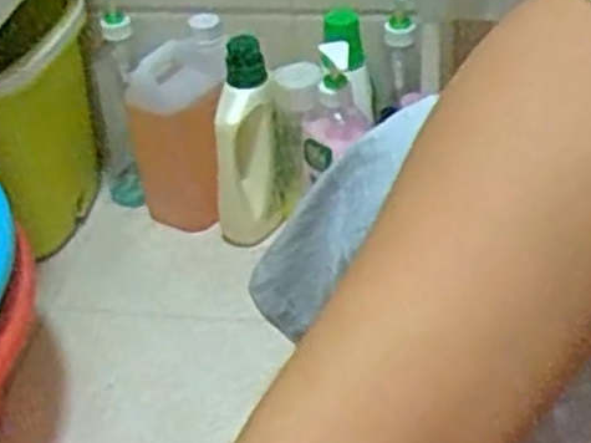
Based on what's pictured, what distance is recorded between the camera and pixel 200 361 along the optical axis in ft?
3.182

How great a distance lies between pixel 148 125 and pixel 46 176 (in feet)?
0.494

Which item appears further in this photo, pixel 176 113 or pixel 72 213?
pixel 72 213

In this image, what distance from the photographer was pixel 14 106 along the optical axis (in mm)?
959

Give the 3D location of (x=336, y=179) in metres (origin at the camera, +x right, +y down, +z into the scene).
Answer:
(0.018, -0.018, 0.404)

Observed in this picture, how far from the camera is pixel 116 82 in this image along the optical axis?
111.2 centimetres

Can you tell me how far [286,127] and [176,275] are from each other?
217mm

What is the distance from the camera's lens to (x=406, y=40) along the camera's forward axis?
101.7 centimetres

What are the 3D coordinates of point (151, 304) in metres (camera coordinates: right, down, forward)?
(-0.163, 0.093, 1.036)

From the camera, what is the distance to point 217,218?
3.780ft

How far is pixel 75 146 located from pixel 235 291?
0.263m

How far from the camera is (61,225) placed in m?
1.138

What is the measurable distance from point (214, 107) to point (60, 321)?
29.5cm

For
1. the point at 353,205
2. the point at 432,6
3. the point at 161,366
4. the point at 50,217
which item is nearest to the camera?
the point at 353,205

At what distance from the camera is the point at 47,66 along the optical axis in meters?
0.976

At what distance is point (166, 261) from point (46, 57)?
274 millimetres

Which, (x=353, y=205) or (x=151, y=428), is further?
(x=151, y=428)

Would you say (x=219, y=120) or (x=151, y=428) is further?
(x=219, y=120)

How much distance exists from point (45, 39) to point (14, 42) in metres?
0.056

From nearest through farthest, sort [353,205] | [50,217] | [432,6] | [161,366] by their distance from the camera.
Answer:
[353,205], [432,6], [161,366], [50,217]

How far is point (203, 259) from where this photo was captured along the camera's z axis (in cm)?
110.2

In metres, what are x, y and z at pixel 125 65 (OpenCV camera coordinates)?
(-0.203, -0.186, 1.104)

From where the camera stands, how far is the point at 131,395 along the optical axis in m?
0.928
